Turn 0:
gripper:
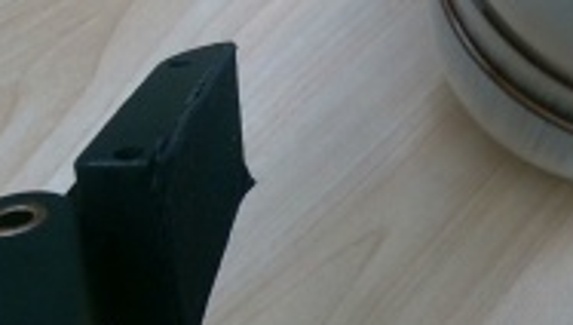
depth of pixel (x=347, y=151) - 8.9 inches
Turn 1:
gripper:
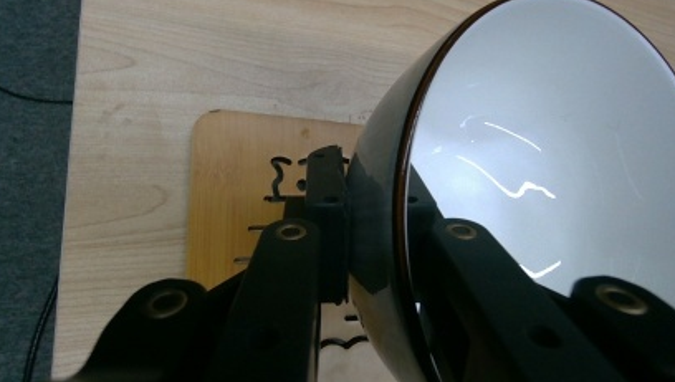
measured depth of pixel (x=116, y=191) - 6.3 inches
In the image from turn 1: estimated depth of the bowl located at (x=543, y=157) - 6.7 inches
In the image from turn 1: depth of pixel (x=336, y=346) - 7.2 inches
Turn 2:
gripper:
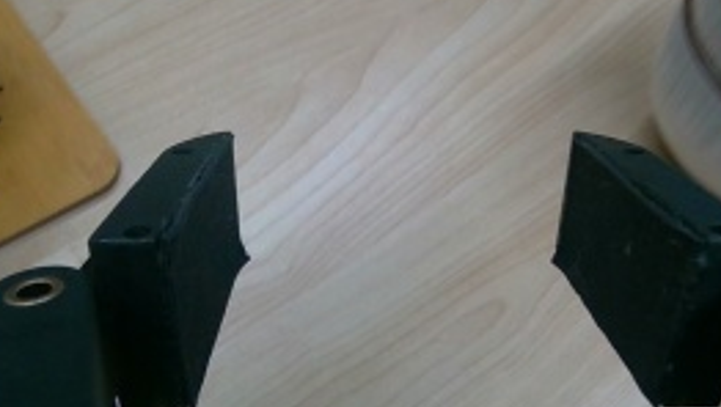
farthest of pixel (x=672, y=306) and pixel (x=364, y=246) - Pixel (x=364, y=246)
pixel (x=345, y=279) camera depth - 8.8 inches
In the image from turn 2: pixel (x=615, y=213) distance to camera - 3.6 inches
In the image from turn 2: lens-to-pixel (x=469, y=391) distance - 8.1 inches
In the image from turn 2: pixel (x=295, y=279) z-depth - 8.7 inches
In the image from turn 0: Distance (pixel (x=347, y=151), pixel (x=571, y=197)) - 3.0 inches
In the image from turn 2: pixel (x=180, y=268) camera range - 3.2 inches
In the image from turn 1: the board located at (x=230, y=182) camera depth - 6.8 inches
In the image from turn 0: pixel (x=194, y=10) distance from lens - 10.1 inches
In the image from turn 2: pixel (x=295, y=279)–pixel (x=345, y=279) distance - 0.7 inches
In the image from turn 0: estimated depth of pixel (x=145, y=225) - 3.2 inches
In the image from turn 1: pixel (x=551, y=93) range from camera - 6.0 inches
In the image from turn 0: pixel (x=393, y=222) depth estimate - 8.5 inches
